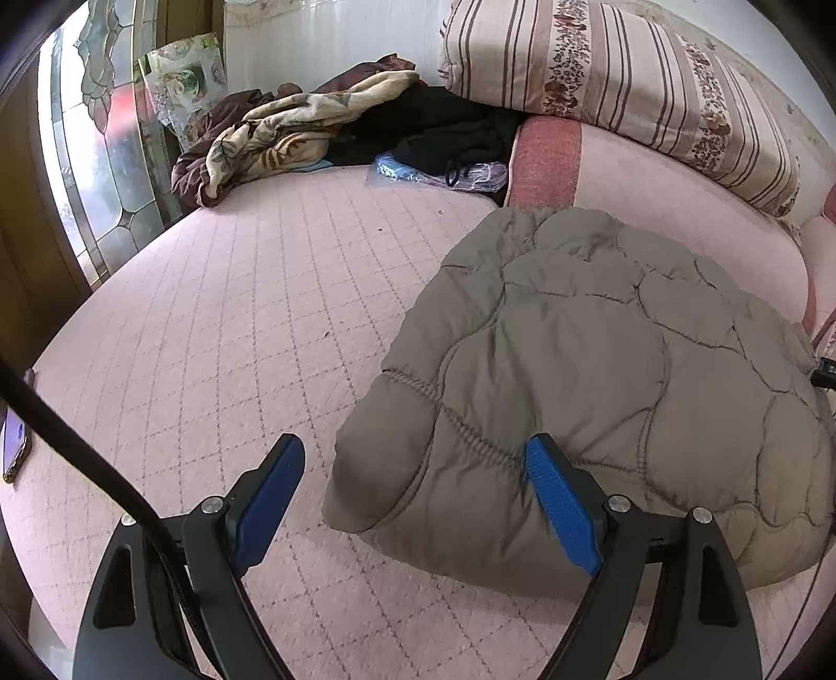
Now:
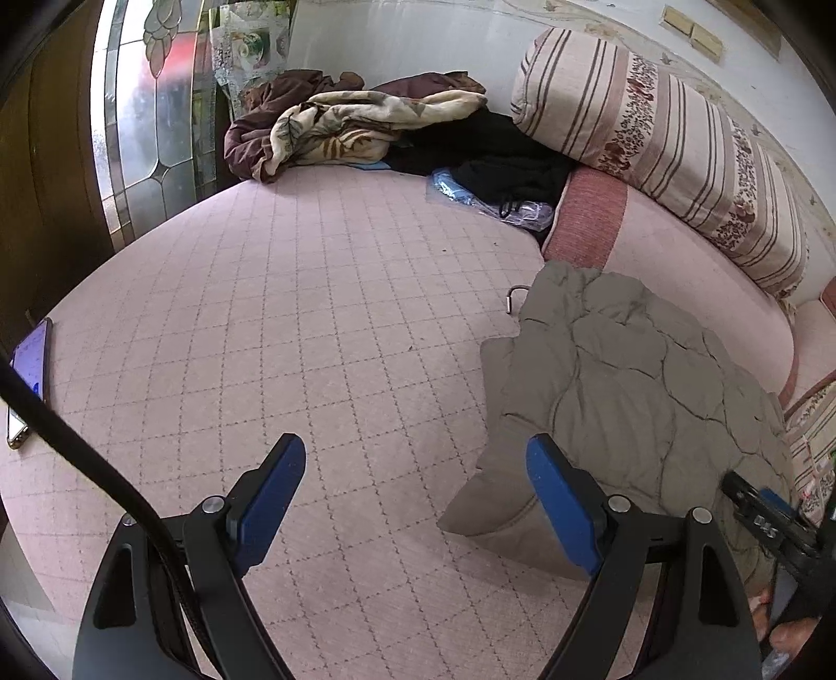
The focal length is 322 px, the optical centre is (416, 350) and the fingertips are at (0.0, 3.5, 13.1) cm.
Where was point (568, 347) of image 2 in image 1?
[489, 285]
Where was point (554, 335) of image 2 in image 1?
[475, 277]
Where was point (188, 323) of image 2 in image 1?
[130, 352]
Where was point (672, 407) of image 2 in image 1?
[659, 335]
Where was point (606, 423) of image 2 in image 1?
[530, 367]
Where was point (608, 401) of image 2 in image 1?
[538, 337]
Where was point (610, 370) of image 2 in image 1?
[552, 299]
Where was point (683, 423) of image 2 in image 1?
[679, 352]
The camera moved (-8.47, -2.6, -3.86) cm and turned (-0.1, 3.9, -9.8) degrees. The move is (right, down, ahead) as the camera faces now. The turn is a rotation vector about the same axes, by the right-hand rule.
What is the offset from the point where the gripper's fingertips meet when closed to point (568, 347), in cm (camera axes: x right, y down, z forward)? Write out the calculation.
In image 1: (489, 285)
Lens distortion: too large to triangulate
Depth by eye ≈ 22.5 cm
Right of the camera ≈ 11.5 cm
Down from the camera ≈ -0.2 cm
From the fingertips = (right, down, depth) - fingertips = (11.5, -0.2, 22.5) - (0.0, 3.5, 13.1) = (11.5, -3.7, 9.4) cm
Would the fingertips close on that exact spot? no
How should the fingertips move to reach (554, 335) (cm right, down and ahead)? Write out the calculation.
In image 1: (475, 277)
Lens distortion: too large to triangulate
Depth by eye ≈ 23.5 cm
Right of the camera ≈ 10.8 cm
Down from the camera ≈ -1.1 cm
From the fingertips = (right, down, depth) - fingertips = (10.8, -1.1, 23.5) - (0.0, 3.5, 13.1) = (10.8, -4.6, 10.4) cm
Would the fingertips close on that exact spot? no
